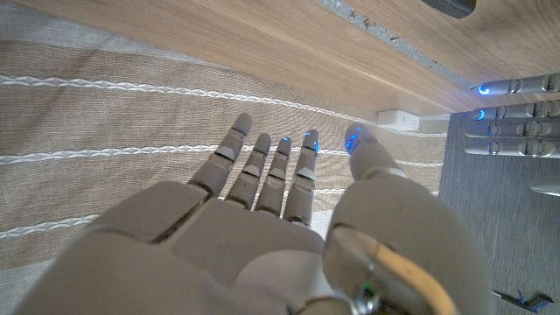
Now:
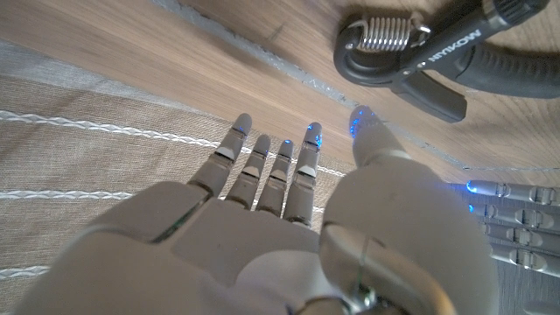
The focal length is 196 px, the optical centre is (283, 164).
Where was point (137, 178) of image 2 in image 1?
[160, 132]
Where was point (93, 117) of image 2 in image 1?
[108, 76]
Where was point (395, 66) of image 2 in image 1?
out of view
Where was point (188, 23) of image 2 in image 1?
out of view
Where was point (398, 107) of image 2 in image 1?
[407, 15]
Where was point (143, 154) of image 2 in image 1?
[161, 110]
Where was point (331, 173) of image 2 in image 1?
[338, 116]
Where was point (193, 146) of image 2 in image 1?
[205, 99]
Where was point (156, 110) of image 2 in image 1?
[165, 65]
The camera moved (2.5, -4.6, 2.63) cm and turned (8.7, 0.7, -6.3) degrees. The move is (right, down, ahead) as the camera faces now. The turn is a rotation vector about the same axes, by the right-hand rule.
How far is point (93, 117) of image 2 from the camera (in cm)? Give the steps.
Same point in image 1: (108, 76)
Lens distortion: small, but non-square pixels can throw off triangulation
Depth ≈ 31.6 cm
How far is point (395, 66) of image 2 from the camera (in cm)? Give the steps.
Same point in image 1: out of view, so can't triangulate
Depth ≈ 14.1 cm
